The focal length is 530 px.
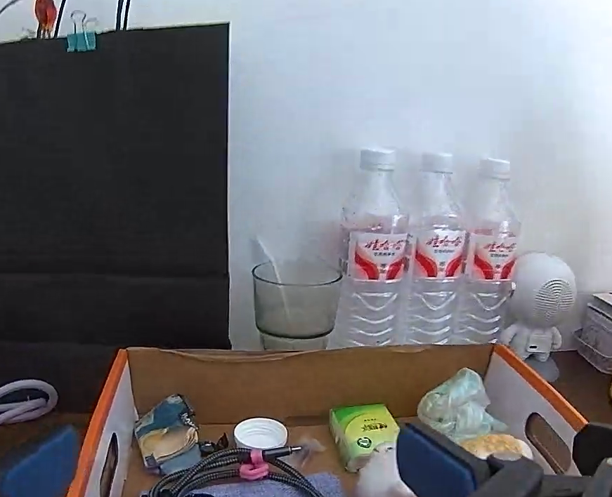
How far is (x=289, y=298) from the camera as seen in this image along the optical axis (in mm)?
471

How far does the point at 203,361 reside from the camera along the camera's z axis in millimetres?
407

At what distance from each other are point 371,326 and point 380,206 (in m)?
0.12

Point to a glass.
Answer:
(298, 299)

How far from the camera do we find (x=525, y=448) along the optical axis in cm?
31.4

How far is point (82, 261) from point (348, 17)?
0.34 meters

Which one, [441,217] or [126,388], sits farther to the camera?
[441,217]

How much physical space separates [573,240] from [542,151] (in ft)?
0.39

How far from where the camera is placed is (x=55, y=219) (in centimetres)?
39.1

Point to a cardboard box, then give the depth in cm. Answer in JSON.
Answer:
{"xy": [311, 364], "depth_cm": 42.4}

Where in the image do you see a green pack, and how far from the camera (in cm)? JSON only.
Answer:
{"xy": [364, 432], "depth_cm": 39.1}

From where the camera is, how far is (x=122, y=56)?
374 mm

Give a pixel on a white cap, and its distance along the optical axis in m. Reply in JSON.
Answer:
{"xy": [259, 432], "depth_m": 0.388}

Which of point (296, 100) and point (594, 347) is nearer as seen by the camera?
point (296, 100)

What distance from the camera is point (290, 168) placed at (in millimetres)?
519

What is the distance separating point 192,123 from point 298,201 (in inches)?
6.74

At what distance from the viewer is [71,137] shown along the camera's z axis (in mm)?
380

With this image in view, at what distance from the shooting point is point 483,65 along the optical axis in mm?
519

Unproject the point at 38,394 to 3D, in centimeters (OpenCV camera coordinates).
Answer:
(-22.6, 12.2, 39.1)

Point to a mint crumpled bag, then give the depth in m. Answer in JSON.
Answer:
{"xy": [458, 401], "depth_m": 0.381}

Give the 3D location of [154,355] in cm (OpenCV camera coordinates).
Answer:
(-11.9, 8.5, 39.9)

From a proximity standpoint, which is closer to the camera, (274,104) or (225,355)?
(225,355)

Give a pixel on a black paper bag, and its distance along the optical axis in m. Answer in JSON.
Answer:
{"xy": [86, 194], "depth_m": 0.390}
